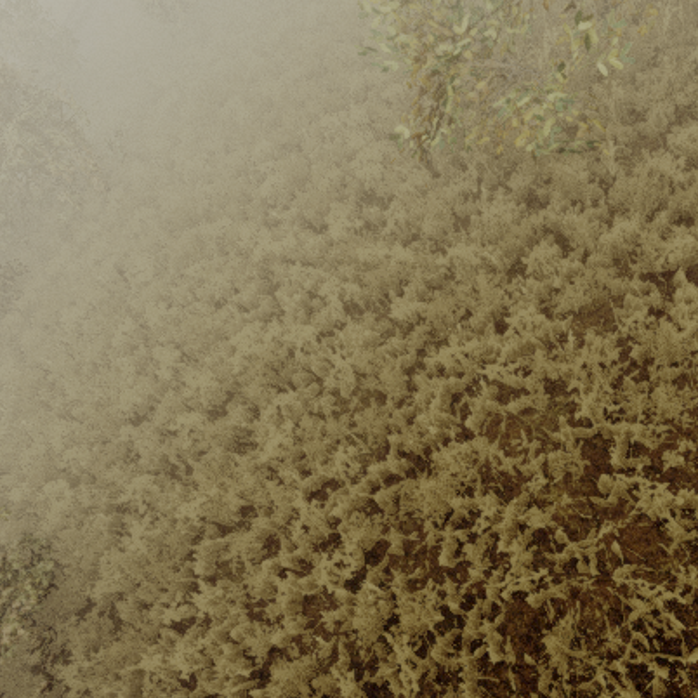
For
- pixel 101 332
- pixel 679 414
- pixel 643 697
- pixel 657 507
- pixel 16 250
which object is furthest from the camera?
pixel 16 250

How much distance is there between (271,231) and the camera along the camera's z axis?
33.4ft

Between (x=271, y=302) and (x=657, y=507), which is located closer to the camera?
(x=657, y=507)

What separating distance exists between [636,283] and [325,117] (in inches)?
278

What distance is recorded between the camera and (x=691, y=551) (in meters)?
4.90

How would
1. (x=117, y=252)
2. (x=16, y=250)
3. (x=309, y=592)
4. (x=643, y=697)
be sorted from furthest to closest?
1. (x=16, y=250)
2. (x=117, y=252)
3. (x=309, y=592)
4. (x=643, y=697)

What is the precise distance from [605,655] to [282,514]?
3907mm

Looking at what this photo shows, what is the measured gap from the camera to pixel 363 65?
12.3m

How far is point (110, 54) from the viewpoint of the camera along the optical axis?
21.7m

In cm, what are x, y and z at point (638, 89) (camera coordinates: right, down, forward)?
(433, -388, 794)

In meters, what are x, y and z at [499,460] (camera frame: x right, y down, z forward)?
(1.72, 1.27, 6.24)

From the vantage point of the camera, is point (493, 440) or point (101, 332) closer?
point (493, 440)

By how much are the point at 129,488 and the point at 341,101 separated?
8189mm

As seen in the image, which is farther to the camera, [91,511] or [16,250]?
[16,250]

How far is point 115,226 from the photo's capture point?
1379 cm

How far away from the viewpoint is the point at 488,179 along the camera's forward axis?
843cm

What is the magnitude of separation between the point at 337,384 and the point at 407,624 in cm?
337

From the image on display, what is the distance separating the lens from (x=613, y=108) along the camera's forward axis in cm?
761

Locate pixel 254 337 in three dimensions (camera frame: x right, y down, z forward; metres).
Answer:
(-1.46, -0.19, 8.88)

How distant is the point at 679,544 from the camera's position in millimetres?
4969

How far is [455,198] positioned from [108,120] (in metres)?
14.1

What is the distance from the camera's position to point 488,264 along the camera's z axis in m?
7.71

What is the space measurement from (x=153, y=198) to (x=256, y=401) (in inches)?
318
